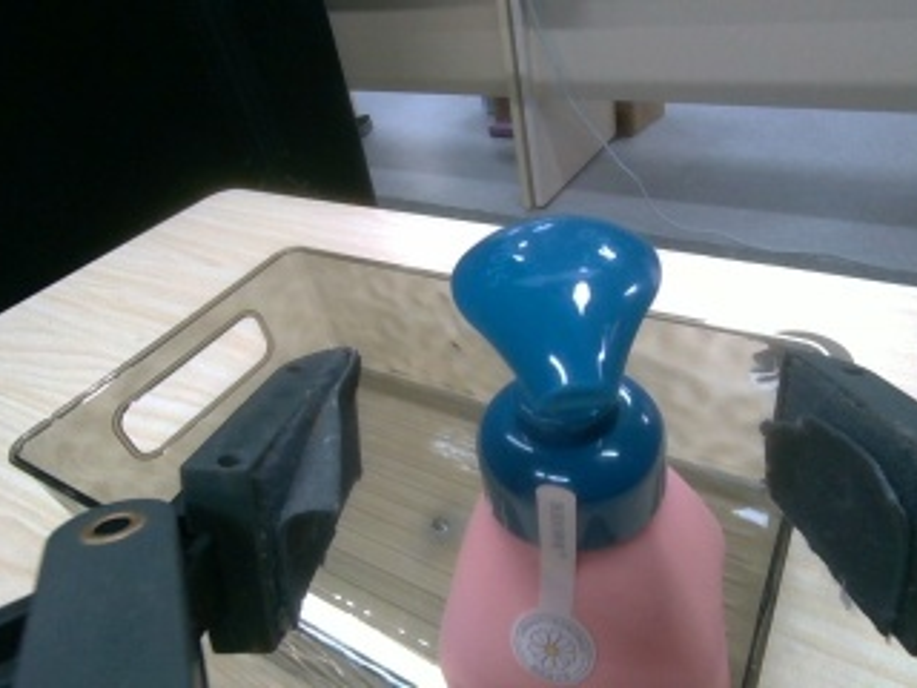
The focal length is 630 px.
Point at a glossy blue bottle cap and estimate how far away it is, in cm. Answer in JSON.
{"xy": [554, 282], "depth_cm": 8.8}
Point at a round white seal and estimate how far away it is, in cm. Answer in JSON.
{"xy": [551, 637], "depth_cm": 12.5}
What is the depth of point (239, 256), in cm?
49.8
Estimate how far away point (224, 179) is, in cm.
136.9
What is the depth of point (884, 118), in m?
2.079
